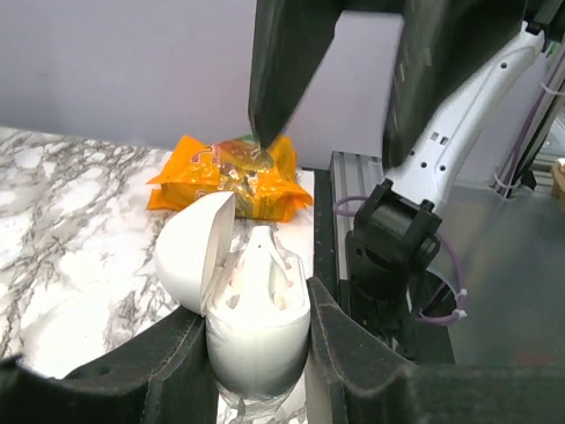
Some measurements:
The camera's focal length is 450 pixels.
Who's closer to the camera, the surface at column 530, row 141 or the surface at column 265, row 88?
The surface at column 265, row 88.

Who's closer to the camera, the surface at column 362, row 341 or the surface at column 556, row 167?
The surface at column 362, row 341.

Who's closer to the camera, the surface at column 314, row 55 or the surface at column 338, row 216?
The surface at column 314, row 55.

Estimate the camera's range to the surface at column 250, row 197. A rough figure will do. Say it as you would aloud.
Six hundred millimetres.

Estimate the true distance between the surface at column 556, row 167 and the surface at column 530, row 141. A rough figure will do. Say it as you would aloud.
Eighty-eight millimetres.

